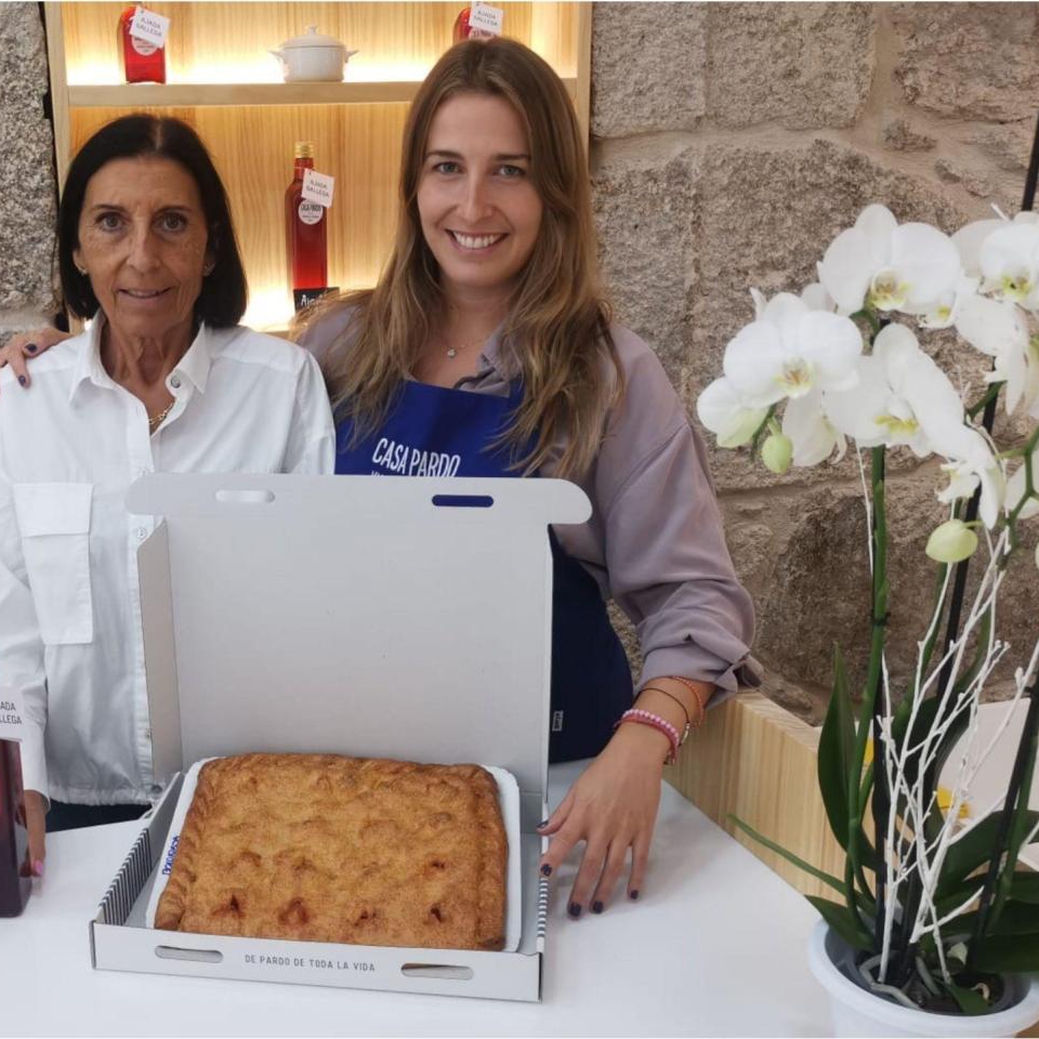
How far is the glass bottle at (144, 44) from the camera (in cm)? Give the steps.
Endpoints: (143, 6), (139, 84)
Real span ≈ 12.5 cm
Span in the image = √((143 − 139)² + (84 − 6)²) = 78 px
Focal length ≈ 1310 px
Depth = focal length × real span ÷ span in the image = 1310 × 12.5 ÷ 78 = 209.9 cm
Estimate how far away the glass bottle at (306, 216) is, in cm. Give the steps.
Endpoints: (308, 142), (302, 311)
Real span ≈ 29.4 cm
Span in the image = √((308 − 302)² + (311 − 142)²) = 169 px
Depth = focal length × real span ÷ span in the image = 1310 × 29.4 ÷ 169 = 227.9 cm
